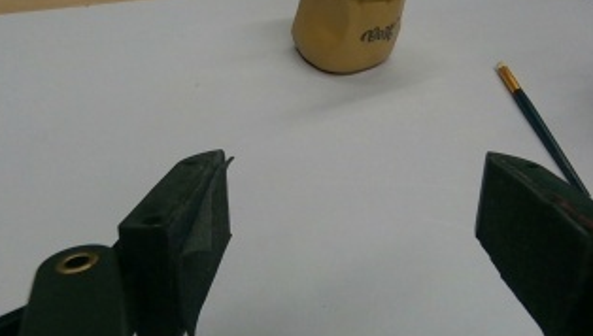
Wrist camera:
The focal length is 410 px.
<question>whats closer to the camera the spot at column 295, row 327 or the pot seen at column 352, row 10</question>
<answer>the spot at column 295, row 327</answer>
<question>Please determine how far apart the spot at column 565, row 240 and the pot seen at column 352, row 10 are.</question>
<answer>around 0.242 m</answer>
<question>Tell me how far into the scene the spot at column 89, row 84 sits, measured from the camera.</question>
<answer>around 0.275 m</answer>
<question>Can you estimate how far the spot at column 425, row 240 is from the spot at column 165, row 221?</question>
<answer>around 0.170 m</answer>
